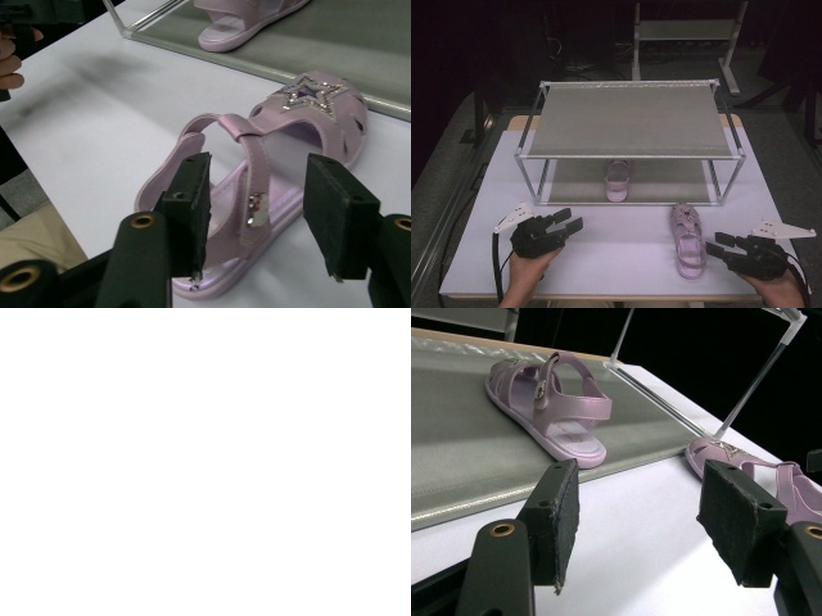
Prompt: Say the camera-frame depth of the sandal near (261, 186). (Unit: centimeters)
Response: The camera is 12.3 cm from the sandal near (261, 186).

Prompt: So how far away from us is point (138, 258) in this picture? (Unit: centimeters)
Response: 5.8 cm, roughly.

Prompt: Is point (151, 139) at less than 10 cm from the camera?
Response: no

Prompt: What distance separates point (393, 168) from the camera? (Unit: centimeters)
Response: Close to 16.4 cm.

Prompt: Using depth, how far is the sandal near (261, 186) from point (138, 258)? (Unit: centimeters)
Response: Close to 7.6 cm.

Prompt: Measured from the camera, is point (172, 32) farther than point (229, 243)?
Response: yes

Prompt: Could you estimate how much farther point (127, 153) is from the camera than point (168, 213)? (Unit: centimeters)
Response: By about 19.4 cm.

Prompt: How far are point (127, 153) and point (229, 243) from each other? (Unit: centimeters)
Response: Roughly 17.4 cm in a straight line.

